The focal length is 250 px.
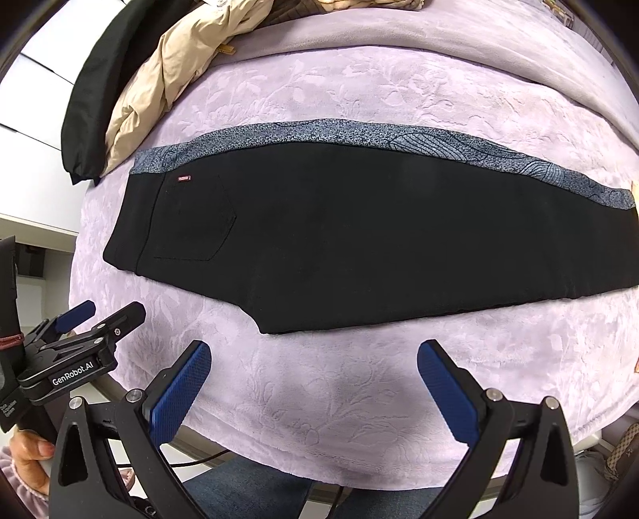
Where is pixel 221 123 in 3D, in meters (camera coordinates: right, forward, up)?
(-0.124, 0.267, 0.199)

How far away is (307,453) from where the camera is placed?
0.20 metres

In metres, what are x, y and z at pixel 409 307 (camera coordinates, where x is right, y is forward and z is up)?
(0.078, 0.189, -0.028)

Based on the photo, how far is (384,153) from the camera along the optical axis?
8.06 inches

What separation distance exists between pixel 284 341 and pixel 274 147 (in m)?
0.19

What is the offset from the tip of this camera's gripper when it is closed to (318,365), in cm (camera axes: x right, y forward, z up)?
(0.3, 8.1, -4.7)

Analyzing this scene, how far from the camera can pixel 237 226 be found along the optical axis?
23.4 cm

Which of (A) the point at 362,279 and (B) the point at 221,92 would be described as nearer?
(A) the point at 362,279

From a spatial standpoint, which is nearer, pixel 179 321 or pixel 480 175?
pixel 480 175

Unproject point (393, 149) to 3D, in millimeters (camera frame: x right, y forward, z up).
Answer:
(75, 204, 117)

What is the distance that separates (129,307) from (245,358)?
0.399ft

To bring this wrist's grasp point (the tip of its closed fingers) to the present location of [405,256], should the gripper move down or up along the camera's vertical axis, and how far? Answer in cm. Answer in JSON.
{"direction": "up", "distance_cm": 4.9}

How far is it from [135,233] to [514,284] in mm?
443

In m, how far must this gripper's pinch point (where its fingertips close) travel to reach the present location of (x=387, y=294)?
0.09

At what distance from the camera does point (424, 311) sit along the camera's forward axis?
0.615 ft

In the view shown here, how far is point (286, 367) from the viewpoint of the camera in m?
0.22

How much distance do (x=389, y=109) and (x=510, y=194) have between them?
0.16m

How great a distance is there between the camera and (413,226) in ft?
0.63

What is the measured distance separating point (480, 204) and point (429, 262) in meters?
0.08

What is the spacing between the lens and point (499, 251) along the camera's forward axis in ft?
0.56

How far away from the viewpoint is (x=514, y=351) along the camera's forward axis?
168mm

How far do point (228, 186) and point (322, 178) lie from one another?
10.1 centimetres

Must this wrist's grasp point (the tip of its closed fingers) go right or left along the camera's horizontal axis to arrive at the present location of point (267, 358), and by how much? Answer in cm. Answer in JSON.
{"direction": "left", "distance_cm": 4.6}

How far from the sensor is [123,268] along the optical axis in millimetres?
273
